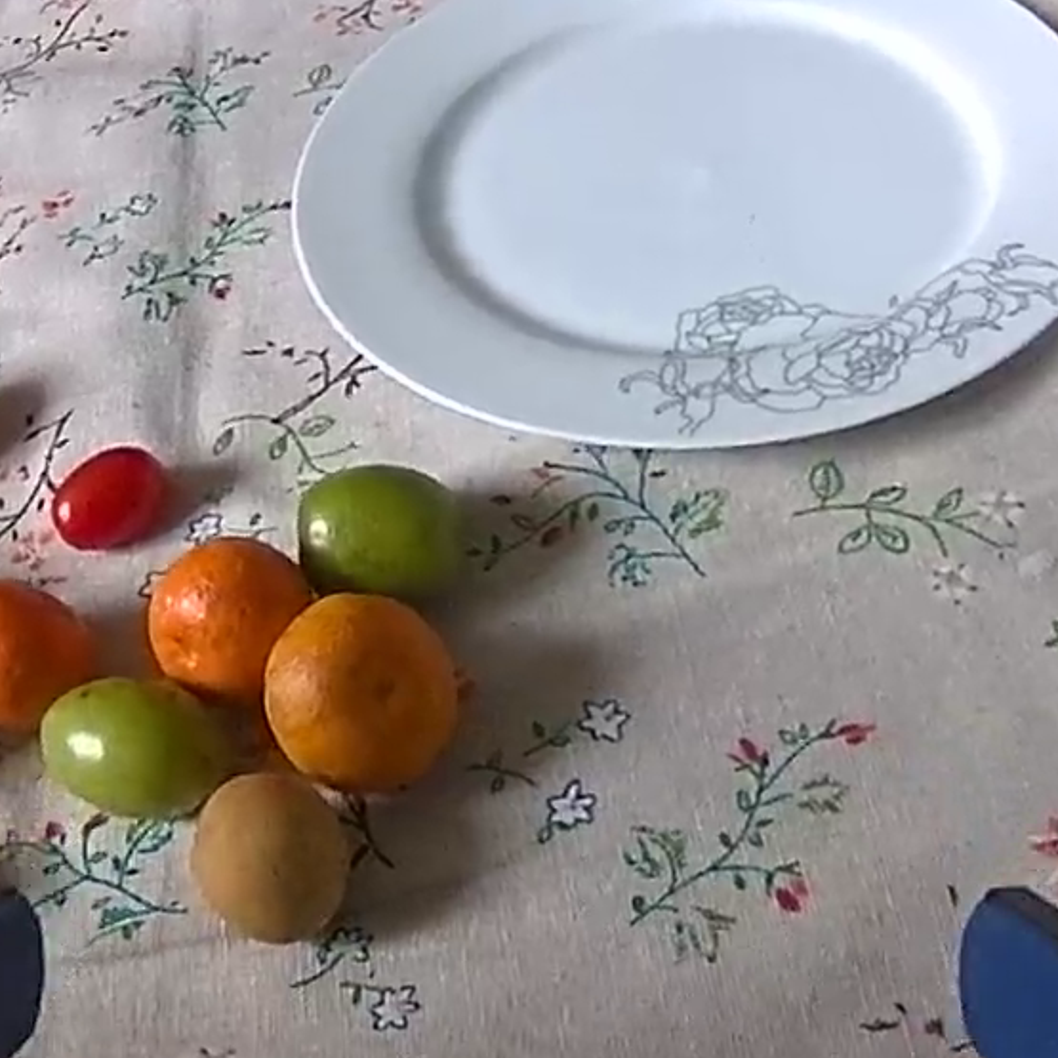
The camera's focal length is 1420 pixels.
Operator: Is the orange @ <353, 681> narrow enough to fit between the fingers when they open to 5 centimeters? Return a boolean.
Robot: True
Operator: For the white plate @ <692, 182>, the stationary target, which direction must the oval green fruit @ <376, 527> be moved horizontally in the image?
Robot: Right
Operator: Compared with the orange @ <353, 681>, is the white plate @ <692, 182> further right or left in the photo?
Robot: Right
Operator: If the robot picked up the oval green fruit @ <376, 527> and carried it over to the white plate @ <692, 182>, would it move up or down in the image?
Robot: Up
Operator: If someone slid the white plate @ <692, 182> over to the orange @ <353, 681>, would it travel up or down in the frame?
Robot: Down
